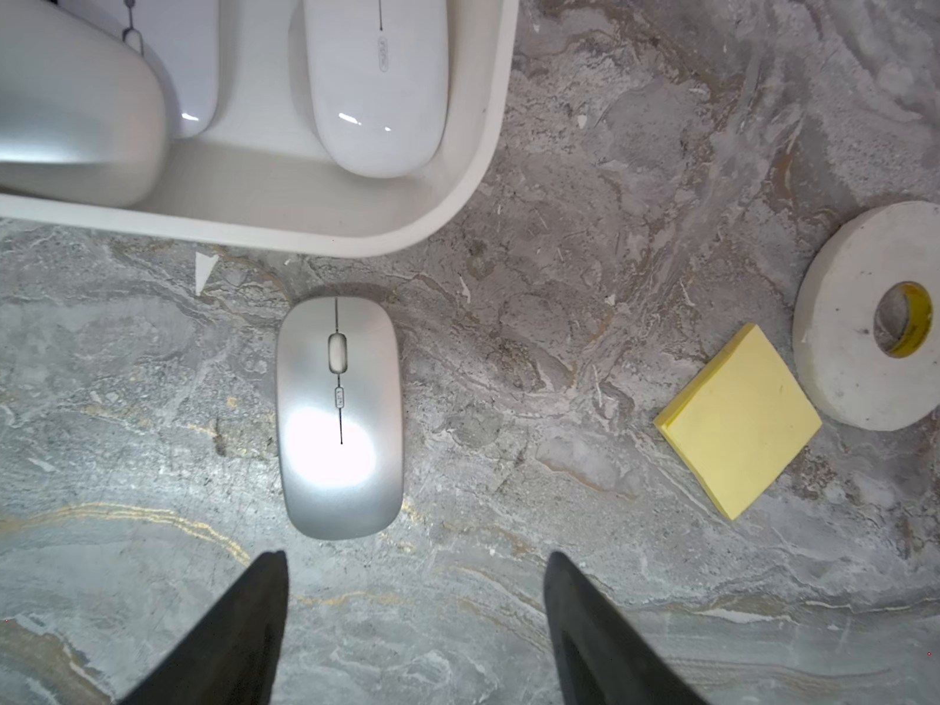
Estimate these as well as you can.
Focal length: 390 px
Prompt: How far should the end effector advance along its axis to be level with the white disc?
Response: 13.5 cm

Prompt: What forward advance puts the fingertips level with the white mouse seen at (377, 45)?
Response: 12.1 cm

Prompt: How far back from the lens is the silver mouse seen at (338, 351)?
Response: 17.4 cm

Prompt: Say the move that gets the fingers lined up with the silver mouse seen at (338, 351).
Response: left 3.6 cm and up 0.9 cm

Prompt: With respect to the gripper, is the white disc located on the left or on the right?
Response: right

